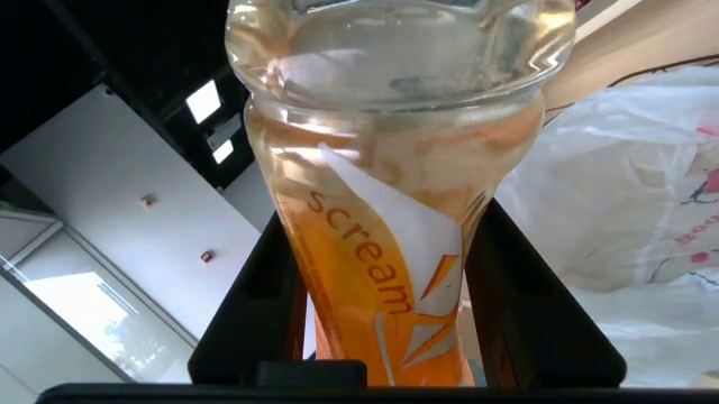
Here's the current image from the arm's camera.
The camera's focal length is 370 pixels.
**what is distance of point (655, 238) to the camera
[cm] Don't use digits.**
thirty-seven centimetres

**Tell me the distance from the viewpoint to point (661, 102). [cm] Don't use digits.**
thirty-seven centimetres

**Compare the depth of point (601, 165) and point (662, 37); which is closer to the camera?**
point (601, 165)

**What's the z-distance of point (557, 106) from the camera? [cm] Don't use digits.**
eighty centimetres

**How much distance lies between point (661, 297) and point (601, 165), point to point? [cm] Don't use digits.**
seventeen centimetres

